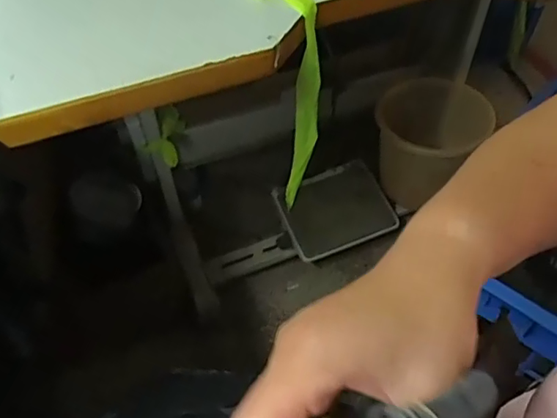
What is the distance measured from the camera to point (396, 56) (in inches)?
48.63

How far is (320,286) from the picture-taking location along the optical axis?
127.3cm

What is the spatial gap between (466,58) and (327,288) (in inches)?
26.22

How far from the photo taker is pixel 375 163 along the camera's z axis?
1.403m

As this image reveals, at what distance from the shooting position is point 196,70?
0.610 meters

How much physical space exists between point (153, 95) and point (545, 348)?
0.581 m

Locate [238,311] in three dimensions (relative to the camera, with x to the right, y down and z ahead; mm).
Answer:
(-89, 230, 1199)

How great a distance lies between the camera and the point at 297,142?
2.888 ft

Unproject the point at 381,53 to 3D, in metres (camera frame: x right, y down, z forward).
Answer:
(0.231, -0.349, 1.197)

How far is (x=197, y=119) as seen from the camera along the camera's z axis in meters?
1.208

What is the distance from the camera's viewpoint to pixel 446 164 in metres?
1.245

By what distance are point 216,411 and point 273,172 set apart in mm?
1031

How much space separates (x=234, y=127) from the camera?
1.273 meters

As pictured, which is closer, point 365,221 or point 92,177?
point 92,177

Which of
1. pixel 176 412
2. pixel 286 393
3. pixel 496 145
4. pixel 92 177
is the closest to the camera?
pixel 286 393

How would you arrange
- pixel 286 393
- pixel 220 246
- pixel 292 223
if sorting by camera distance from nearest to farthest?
1. pixel 286 393
2. pixel 292 223
3. pixel 220 246

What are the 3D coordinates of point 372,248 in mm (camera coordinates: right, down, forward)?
(227, 96, 1278)

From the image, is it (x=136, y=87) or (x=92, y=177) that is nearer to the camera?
(x=136, y=87)

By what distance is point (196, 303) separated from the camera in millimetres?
1148

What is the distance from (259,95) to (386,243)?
0.463 meters

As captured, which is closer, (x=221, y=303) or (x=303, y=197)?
(x=221, y=303)

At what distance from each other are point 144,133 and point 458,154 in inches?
26.02

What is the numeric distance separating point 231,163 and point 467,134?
0.626 m
